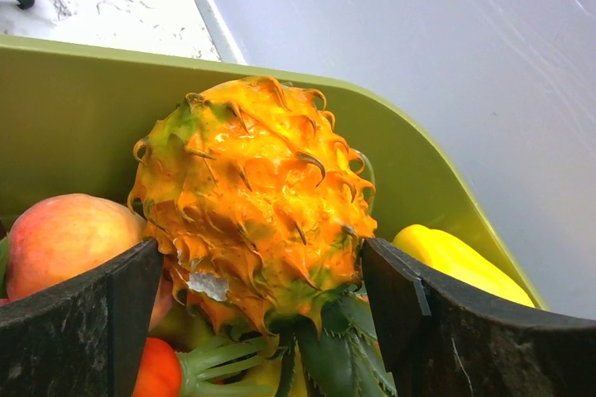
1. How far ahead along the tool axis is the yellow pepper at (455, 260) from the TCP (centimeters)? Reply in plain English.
Looking down the gripper's axis, the fingertips are behind the yellow pepper at (455, 260) by 1.4 centimeters.
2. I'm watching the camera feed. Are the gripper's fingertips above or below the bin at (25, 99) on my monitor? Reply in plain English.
The gripper's fingertips appear below the bin at (25, 99) in the image.
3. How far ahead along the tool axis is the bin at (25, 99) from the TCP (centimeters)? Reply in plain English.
Looking down the gripper's axis, the fingertips are behind the bin at (25, 99) by 4.4 centimeters.
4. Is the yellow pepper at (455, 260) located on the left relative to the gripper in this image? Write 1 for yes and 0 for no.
0
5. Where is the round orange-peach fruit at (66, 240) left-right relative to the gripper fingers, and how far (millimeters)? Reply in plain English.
Laterally, the round orange-peach fruit at (66, 240) lies away from the gripper tips by 78 millimeters to the left.
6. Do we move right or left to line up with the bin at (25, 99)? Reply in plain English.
Measured against the claw, the bin at (25, 99) lies left.
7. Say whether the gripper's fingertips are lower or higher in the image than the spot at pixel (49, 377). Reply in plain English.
In the image, the gripper's fingertips appear higher than the spot at pixel (49, 377).
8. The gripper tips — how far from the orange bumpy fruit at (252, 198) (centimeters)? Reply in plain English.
The Euclidean distance from the gripper fingertips to the orange bumpy fruit at (252, 198) is 3.7 centimeters.
